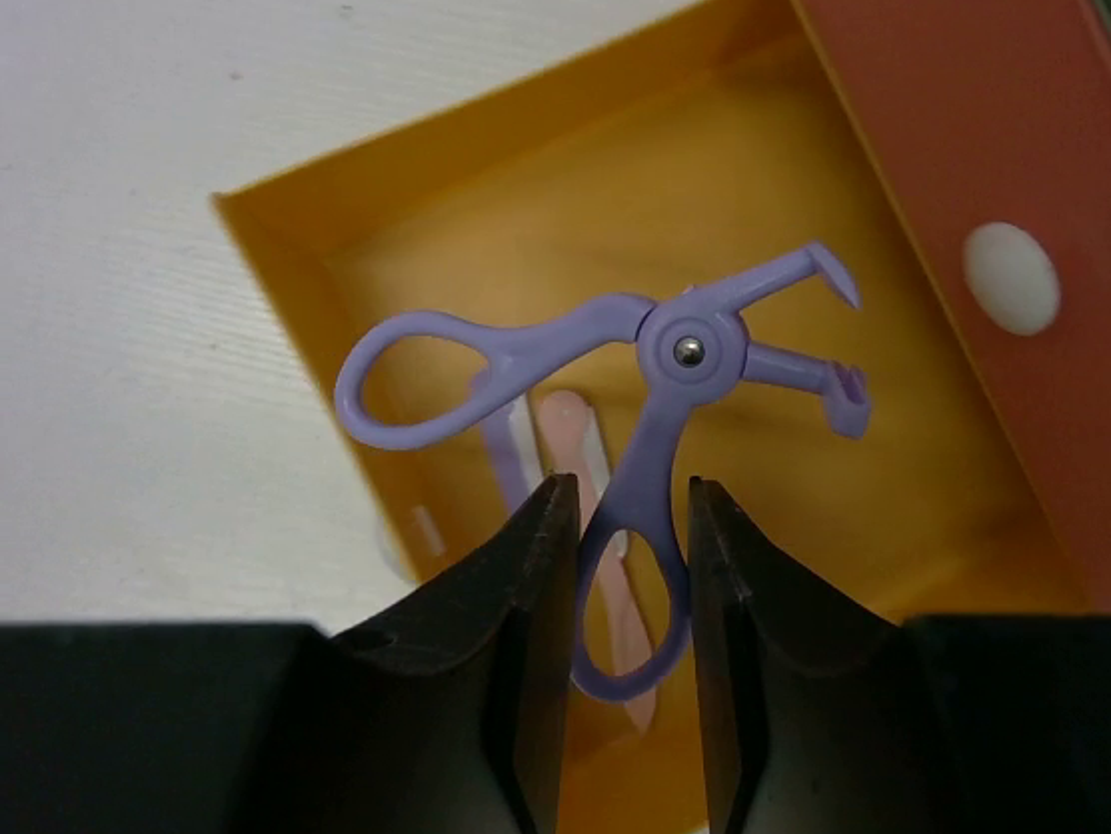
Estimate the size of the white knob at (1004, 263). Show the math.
Real span ≈ 2.3 cm
Edge pixels: (985, 225), (1038, 330)
Span in the image = √((1038 − 985)² + (330 − 225)²) = 118 px
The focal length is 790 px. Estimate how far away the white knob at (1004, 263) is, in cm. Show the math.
Depth = focal length × real span ÷ span in the image = 790 × 2.3 ÷ 118 = 15.4 cm
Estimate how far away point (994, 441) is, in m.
0.255
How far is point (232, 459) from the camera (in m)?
0.233
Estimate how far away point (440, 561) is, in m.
0.201
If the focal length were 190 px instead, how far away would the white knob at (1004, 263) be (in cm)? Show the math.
Depth = focal length × real span ÷ span in the image = 190 × 2.3 ÷ 118 = 3.7 cm
